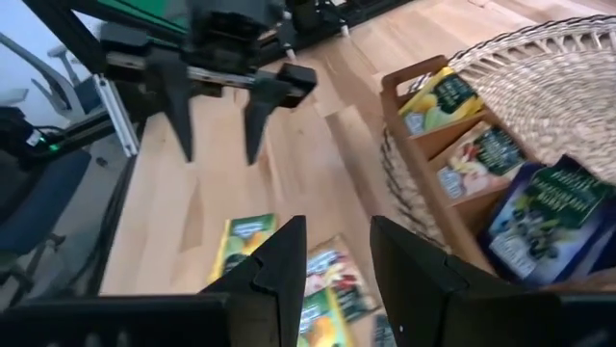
If the yellow lemon-lime sachet seen at (446, 101) swapped spots with whatever lies at the centre of the frame, would the centre item head right or left?
right

Which way does the yellow lemon-lime sachet seen at (446, 101) travel if it's shoved inward, toward the photo's middle, right or left?
left

